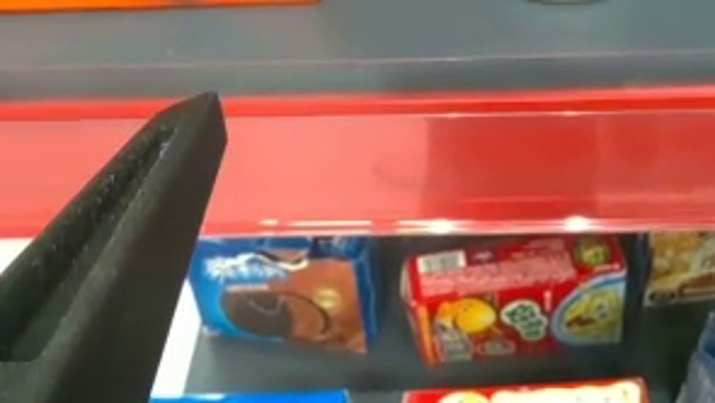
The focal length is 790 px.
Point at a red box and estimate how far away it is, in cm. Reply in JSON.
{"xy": [507, 297], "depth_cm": 54.4}
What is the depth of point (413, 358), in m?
0.587
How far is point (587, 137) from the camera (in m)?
0.207
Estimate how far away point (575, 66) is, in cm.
21.3
